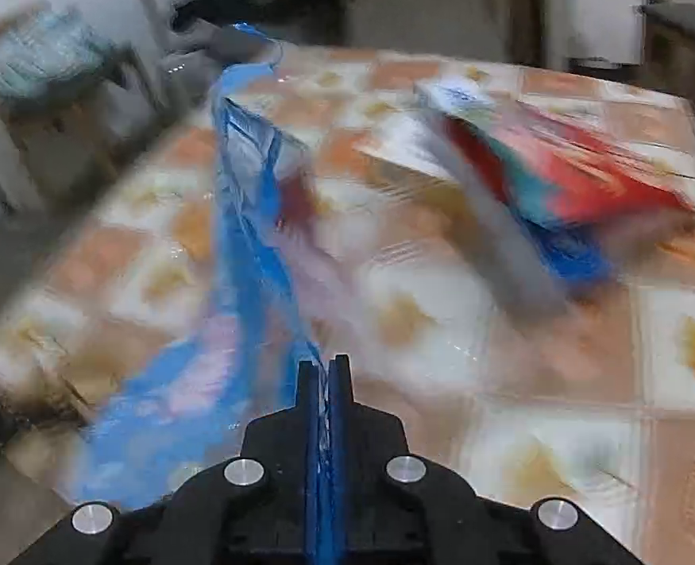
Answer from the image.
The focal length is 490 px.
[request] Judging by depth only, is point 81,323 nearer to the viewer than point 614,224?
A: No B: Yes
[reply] A
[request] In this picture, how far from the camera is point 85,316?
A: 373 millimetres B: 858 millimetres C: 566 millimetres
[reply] A
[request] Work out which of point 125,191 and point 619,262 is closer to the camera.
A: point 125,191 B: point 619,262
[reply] B
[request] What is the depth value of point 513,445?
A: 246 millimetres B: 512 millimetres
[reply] A
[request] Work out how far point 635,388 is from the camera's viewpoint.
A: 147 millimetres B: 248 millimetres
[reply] B
